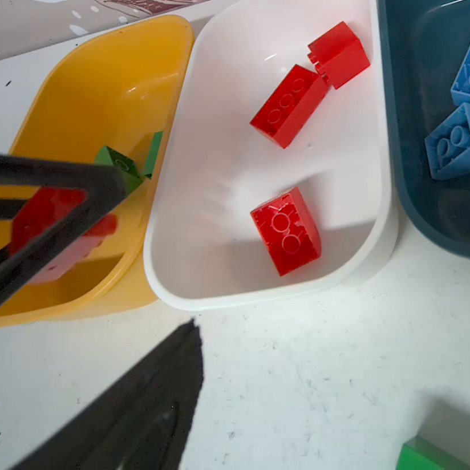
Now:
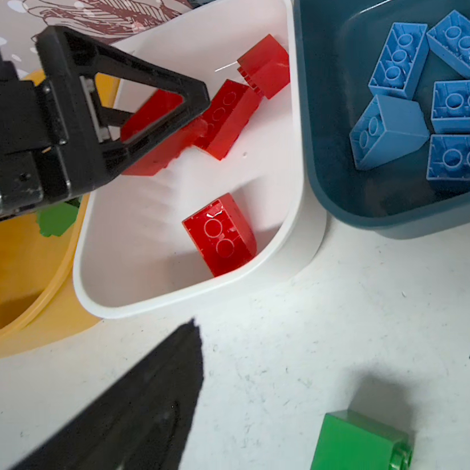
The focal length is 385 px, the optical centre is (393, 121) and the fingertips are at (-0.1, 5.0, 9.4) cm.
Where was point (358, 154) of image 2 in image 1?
[435, 162]
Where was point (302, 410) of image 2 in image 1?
[366, 427]
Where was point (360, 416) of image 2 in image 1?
[430, 446]
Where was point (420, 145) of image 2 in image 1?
out of view
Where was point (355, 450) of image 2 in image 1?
out of view
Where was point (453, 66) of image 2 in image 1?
out of view
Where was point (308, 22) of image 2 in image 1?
[391, 15]
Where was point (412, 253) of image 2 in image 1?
out of view
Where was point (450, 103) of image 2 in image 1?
out of view
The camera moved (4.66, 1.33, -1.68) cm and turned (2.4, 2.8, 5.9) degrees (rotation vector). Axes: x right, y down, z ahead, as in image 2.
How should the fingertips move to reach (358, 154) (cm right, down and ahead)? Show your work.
Same point in image 1: (435, 162)
Lens distortion: small
With the camera's turn undone = (435, 162) rotated by (-2.4, -2.8, -5.9) degrees = (421, 175)
Parallax in x = 421 - 358 = 63 px
Pixels from centre = 421 - 393 = 28 px
Depth = (focal length * move right - pixels from centre * move ahead) / parallax = (385 * 4.66 - 28 * (-1.68)) / 63 = (1794.1 - (-47.04)) / 63 = 1841.14 / 63 = 29.2 cm
Right of the camera ~ -2.7 cm
Down from the camera ~ 2.3 cm
From the fingertips = (right, down, depth) - fingertips = (-2.7, 2.3, 29.2) - (-0.1, 5.0, 9.4) = (-2.6, -2.7, 19.8) cm
Would the fingertips close on that exact spot? no
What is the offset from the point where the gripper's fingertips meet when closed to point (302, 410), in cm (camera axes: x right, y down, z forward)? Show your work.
Same point in image 1: (366, 427)
Lens distortion: small
With the camera's turn undone = (366, 427) rotated by (-2.4, -2.8, -5.9) degrees = (379, 457)
Parallax in x = 379 - 302 = 77 px
Pixels from centre = 379 - 393 = -14 px
Depth = (focal length * move right - pixels from centre * move ahead) / parallax = (385 * 4.66 - (-14) * (-1.68)) / 77 = (1794.1 - 23.52) / 77 = 1770.58 / 77 = 23.0 cm
Right of the camera ~ -5.5 cm
Down from the camera ~ 16.2 cm
From the fingertips = (right, down, depth) - fingertips = (-5.5, 16.2, 23.0) - (-0.1, 5.0, 9.4) = (-5.4, 11.2, 13.6) cm
Would the fingertips close on that exact spot? no
